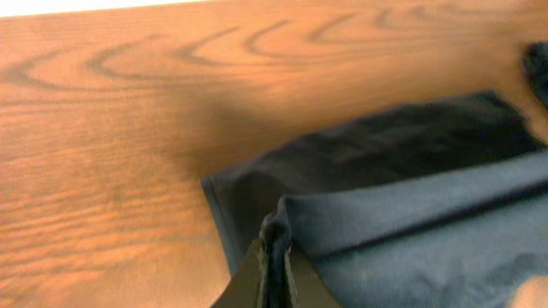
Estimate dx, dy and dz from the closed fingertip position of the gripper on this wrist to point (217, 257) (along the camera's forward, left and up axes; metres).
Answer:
(0.196, 0.060, -0.074)

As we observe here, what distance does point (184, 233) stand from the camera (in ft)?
0.965

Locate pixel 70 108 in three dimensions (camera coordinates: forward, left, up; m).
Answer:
(0.322, 0.241, 0.054)

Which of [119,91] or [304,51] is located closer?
[119,91]

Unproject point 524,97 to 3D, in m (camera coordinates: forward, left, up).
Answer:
(0.470, -0.425, 0.097)

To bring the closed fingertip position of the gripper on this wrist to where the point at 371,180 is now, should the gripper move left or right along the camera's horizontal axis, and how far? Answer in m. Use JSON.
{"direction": "right", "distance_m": 0.117}

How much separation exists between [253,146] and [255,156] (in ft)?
0.041

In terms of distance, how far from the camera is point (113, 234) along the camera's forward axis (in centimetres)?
28.2

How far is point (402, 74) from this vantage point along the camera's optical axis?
0.438 m

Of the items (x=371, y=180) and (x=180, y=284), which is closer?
(x=180, y=284)

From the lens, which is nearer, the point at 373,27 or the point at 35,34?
the point at 35,34

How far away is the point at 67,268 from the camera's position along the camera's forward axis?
0.264 m

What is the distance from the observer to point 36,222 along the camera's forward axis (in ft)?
0.901

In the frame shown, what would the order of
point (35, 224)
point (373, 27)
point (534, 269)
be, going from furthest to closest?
point (373, 27) > point (534, 269) > point (35, 224)

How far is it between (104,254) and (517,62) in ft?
2.320

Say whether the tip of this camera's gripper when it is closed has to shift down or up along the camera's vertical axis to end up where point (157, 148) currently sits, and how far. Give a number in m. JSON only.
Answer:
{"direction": "up", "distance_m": 0.041}

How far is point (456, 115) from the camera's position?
400 millimetres

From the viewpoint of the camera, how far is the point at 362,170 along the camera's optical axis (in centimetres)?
34.5

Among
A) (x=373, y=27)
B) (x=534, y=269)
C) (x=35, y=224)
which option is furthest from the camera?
(x=373, y=27)

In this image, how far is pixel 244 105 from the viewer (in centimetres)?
36.5

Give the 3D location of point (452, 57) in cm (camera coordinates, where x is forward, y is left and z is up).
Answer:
(47.5, -30.4, 16.7)

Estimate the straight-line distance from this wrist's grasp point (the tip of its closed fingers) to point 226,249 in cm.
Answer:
21.4

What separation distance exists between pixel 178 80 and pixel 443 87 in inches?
15.91

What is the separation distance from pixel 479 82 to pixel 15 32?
67.9 centimetres

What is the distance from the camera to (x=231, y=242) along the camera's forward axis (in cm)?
29.0

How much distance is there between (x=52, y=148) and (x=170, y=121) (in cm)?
12.7

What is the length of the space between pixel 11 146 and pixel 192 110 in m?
0.192
